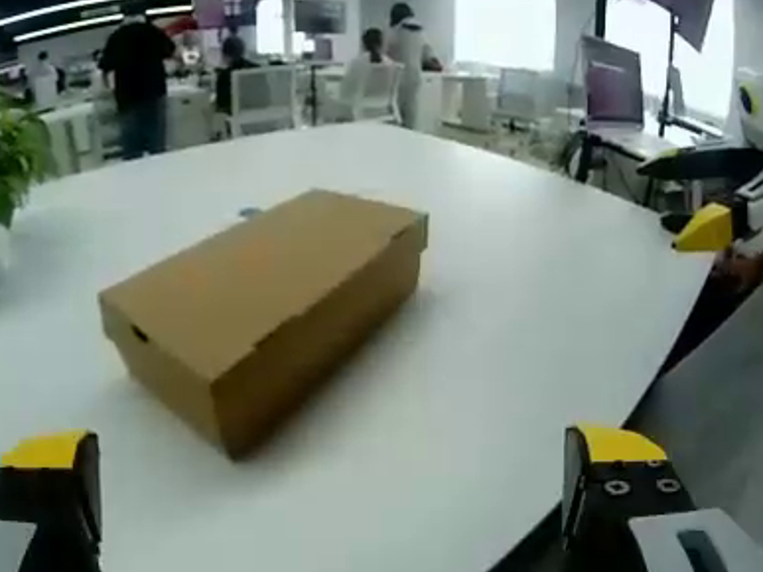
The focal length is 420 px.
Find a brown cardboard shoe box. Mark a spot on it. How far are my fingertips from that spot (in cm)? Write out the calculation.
Where the fingertips would meet: pixel (324, 412), depth ≈ 12.4 cm
Brown cardboard shoe box: pixel (235, 324), depth ≈ 27.7 cm
Forward = object depth - fingertip depth = 27.7 - 12.4 = 15.3 cm
Right of the fingertips ≈ -6.4 cm
Down from the fingertips ≈ -0.1 cm
Straight-line distance = √(forward² + right² + down²) = √(15.3² + (-6.4)² + (-0.1)²) = 16.6 cm
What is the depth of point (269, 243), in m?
0.386
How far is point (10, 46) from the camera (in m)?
4.378
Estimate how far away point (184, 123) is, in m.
2.943
